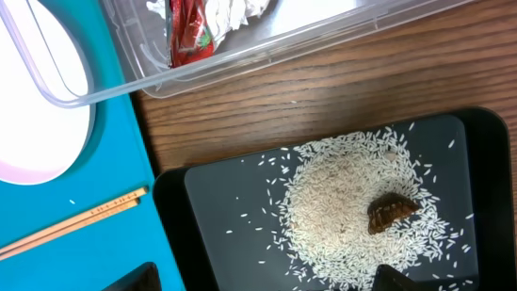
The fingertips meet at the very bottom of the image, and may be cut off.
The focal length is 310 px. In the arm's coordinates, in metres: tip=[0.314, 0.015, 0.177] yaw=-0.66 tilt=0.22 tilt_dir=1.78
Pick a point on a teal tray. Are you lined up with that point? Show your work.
Teal tray: at (25, 290)
Going straight down, the gripper lands at: (301, 149)
Gap right in the image ≈ -0.345 m
Gap up in the image ≈ -0.202 m
Image right, in the arm's axes = (cos(yaw), sin(yaw)) = (cos(-0.66), sin(-0.66)) = (0.790, -0.613)
Image up, in the arm's axes = (-sin(yaw), cos(yaw)) = (0.613, 0.790)
Move = gap right * image right + gap up * image up = -0.345 * (0.790, -0.613) + (-0.202) * (0.613, 0.790) = (-0.396, 0.052) m
Goal = tip + move = (0.314, 0.015) + (-0.396, 0.052) = (-0.082, 0.067) m
Distance to move = sqrt((-0.396)^2 + 0.052^2) = 0.399 m
Lined up (within 0.02 m)? 0.399 >= 0.02, so no
